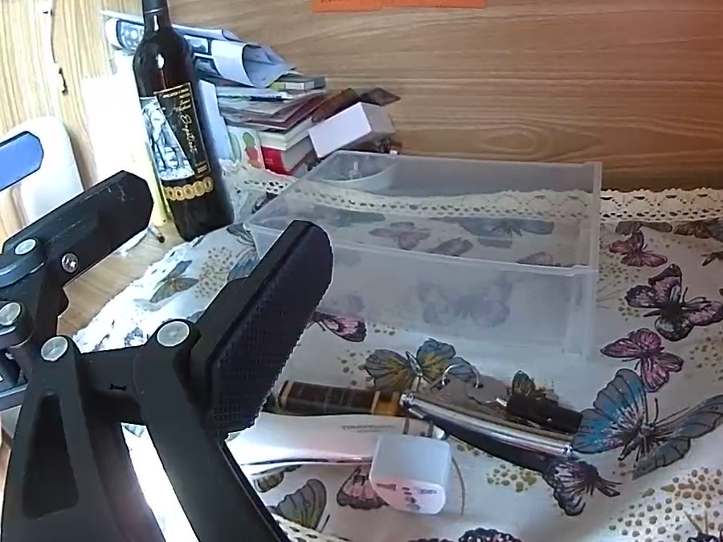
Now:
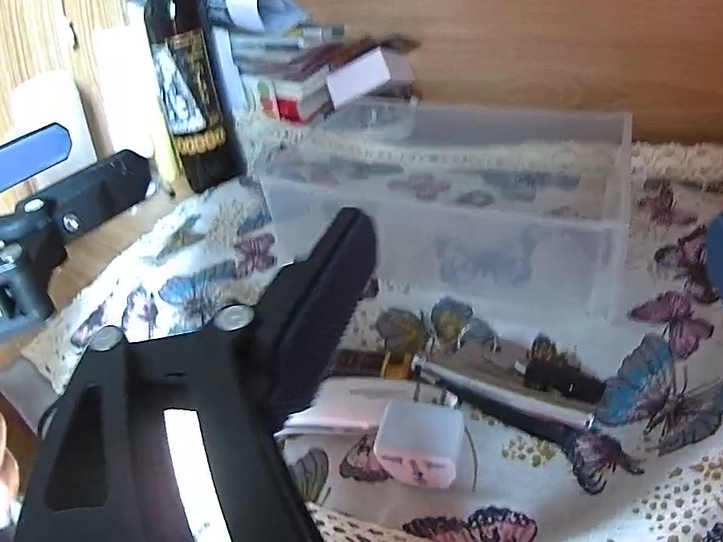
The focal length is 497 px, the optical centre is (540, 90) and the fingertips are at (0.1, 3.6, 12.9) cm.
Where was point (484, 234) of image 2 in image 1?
[463, 279]
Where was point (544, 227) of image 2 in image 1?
[519, 272]
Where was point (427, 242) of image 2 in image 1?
[410, 287]
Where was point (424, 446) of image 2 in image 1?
[415, 473]
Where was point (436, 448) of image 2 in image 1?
[426, 475]
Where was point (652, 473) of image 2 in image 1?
[627, 494]
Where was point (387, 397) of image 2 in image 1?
[378, 432]
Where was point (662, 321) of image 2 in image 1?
[633, 357]
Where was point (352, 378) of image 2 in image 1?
[344, 415]
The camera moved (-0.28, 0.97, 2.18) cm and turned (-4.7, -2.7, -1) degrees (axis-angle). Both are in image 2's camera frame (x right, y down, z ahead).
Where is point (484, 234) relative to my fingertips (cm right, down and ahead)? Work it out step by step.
Same point in image 1: (463, 279)
Lens distortion: small
With the camera's turn undone = (463, 279) rotated by (4.7, 2.7, 1) degrees = (486, 232)
Shift in x = 486 - 484 = 2 px, too small to triangulate
Depth by eye ≈ 28.1 cm
Right of the camera ≈ -3.3 cm
Down from the camera ≈ 8.4 cm
From the fingertips = (right, down, depth) - fingertips = (-3.3, 8.4, 28.1) - (0.1, 3.6, 12.9) = (-3.4, 4.8, 15.2) cm
Between the fingers? no
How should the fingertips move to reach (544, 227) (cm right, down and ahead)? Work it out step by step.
Same point in image 1: (519, 272)
Lens distortion: small
With the camera's turn undone = (519, 272) rotated by (4.7, 2.7, 1) degrees = (540, 227)
Shift in x = 540 - 544 = -4 px, too small to triangulate
Depth by eye ≈ 27.0 cm
Right of the camera ≈ 0.2 cm
Down from the camera ≈ 7.6 cm
From the fingertips = (right, down, depth) - fingertips = (0.2, 7.6, 27.0) - (0.1, 3.6, 12.9) = (0.1, 4.0, 14.1) cm
Between the fingers? no
